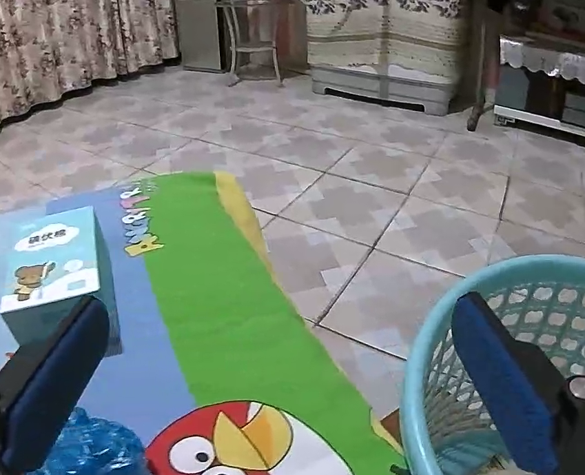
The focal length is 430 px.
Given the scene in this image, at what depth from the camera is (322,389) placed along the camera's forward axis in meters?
0.235

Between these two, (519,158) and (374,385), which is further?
(519,158)

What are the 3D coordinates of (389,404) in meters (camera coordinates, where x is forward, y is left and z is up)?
(0.735, -0.179, -0.312)

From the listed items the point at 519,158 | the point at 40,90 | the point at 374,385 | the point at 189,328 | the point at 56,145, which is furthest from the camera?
the point at 40,90

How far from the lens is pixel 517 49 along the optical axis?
5.048 ft

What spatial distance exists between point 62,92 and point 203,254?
96.43 inches

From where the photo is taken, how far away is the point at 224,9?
2.302 m

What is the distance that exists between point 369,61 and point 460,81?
17.93 inches

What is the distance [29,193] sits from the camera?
1.379 metres

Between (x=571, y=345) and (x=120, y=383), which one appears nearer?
(x=120, y=383)

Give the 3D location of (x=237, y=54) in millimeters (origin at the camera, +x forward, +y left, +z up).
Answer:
(2384, 331, 1098)

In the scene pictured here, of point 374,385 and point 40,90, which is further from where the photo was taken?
point 40,90

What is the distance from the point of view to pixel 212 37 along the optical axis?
8.070ft

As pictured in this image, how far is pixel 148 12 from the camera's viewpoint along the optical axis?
7.939 feet

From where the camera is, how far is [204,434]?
209mm

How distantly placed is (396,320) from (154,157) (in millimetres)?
1133

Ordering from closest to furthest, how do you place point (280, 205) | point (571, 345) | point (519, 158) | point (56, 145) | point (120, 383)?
point (120, 383), point (571, 345), point (280, 205), point (519, 158), point (56, 145)

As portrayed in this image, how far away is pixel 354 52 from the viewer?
73.63 inches

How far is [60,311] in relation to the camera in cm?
23.1

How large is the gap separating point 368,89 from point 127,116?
1218 millimetres

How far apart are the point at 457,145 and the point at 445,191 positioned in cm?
38.9

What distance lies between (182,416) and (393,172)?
1318 millimetres

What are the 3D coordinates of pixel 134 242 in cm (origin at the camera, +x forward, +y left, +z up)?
(34.3, 13.3, -0.6)
